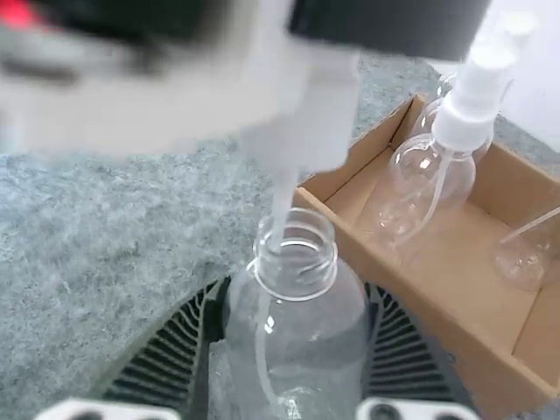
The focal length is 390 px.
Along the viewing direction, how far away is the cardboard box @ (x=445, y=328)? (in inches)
8.8 inches.
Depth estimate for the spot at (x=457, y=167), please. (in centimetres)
21.5 centimetres.
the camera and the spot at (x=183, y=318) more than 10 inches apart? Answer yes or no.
No.
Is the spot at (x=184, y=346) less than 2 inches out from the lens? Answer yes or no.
No.
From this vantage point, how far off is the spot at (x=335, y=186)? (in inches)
12.9 inches.
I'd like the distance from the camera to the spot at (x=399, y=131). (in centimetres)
37.7 centimetres.
